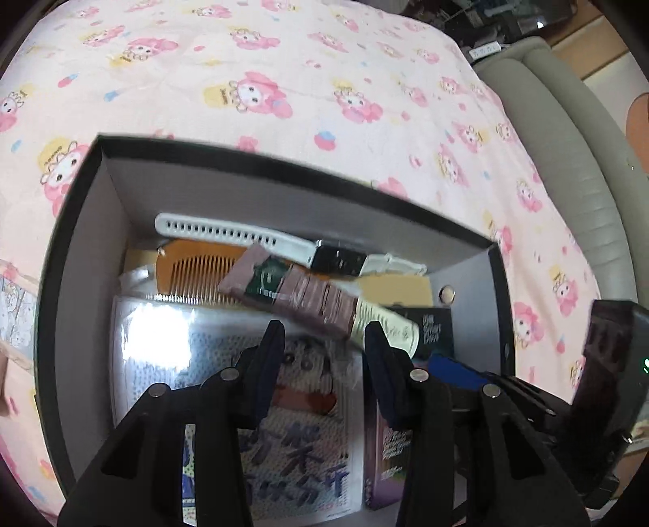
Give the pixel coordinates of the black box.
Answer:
(81, 251)

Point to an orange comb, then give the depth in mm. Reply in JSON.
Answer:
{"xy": [195, 272], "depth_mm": 141}

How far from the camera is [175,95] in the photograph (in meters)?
0.18

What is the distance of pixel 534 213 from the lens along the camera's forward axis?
1.219 feet

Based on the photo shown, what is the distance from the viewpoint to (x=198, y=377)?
0.12m

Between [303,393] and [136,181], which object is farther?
[303,393]

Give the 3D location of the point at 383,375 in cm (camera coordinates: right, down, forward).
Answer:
(2.3, 4.2, 8.7)

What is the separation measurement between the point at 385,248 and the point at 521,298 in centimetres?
34.8

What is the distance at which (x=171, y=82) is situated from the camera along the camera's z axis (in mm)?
180

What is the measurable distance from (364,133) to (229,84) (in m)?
0.18

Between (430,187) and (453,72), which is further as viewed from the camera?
(453,72)

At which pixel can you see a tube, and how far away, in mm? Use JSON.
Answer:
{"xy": [325, 300], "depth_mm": 143}

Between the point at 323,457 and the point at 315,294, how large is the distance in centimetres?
11.0

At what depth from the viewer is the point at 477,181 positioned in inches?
15.06

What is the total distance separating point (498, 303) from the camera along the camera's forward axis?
180mm

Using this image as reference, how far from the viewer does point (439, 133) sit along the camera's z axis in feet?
1.24

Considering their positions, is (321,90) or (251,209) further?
(321,90)

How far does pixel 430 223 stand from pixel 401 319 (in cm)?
6.5

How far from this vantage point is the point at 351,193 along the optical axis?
0.12 meters

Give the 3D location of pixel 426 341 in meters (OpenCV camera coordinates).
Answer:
(0.086, 0.063, 0.189)
